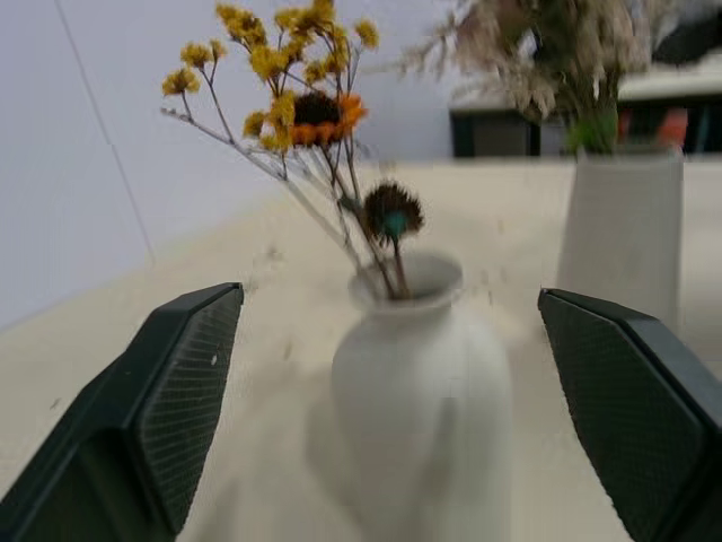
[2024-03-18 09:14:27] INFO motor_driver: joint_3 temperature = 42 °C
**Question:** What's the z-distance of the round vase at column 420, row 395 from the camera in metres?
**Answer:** 0.166

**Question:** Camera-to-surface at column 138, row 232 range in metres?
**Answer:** 0.620

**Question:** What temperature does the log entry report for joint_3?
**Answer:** The log entry reports a temperature of 42 °C for joint_3.

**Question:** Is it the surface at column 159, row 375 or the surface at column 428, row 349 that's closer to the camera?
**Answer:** surface at column 159, row 375

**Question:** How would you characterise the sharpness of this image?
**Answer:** Soft and somewhat blurry

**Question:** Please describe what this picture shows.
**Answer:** Two dark gripper fingers frame a white vase holding dried yellow and orange flowers on a pale surface, with another white vase of dried plants behind it to the right.

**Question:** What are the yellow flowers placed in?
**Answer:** A white vase

